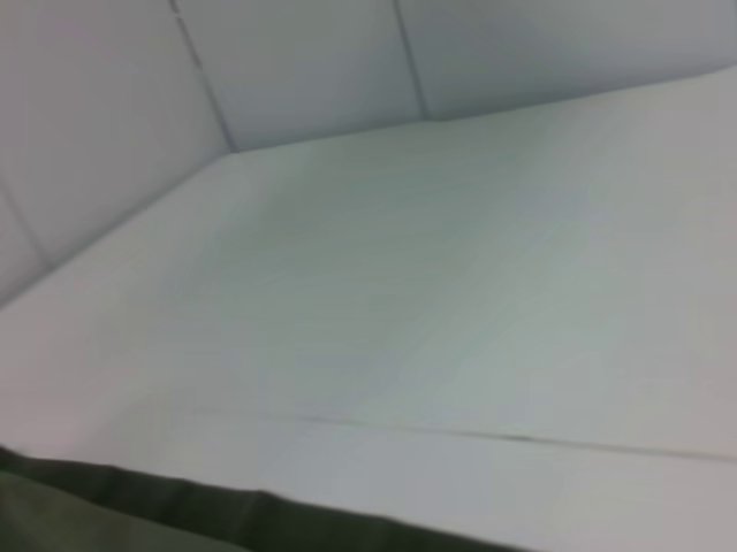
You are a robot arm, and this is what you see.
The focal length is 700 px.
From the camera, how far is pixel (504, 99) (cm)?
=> 91.8 cm
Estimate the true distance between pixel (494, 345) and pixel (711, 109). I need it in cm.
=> 41.7 cm
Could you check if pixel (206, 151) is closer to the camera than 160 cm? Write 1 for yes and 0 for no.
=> 1
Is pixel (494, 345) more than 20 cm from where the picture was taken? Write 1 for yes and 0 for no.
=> 1
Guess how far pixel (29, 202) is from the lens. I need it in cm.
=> 91.9 cm
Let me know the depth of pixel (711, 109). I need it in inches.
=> 28.1 in
